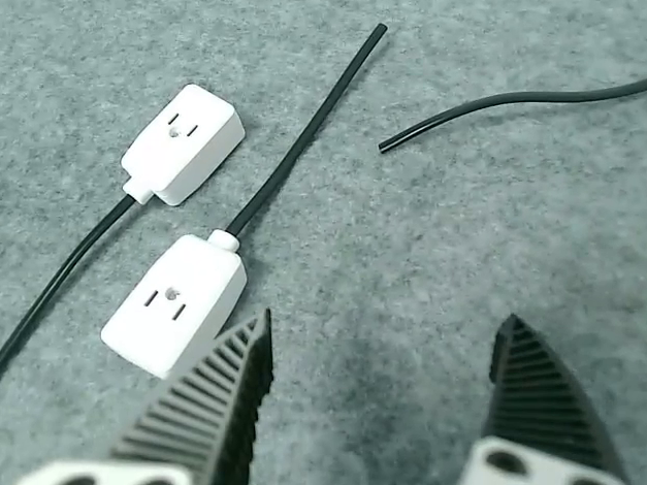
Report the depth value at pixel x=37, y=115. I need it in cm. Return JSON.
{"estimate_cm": 23.7}

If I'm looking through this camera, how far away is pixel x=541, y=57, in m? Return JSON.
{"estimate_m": 0.220}

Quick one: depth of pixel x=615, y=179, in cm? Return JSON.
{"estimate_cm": 18.7}

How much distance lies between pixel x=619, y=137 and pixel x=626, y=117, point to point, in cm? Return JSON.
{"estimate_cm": 1.2}

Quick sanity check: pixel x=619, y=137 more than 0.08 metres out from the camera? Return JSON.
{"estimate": true}

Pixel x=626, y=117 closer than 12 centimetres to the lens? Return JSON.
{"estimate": false}

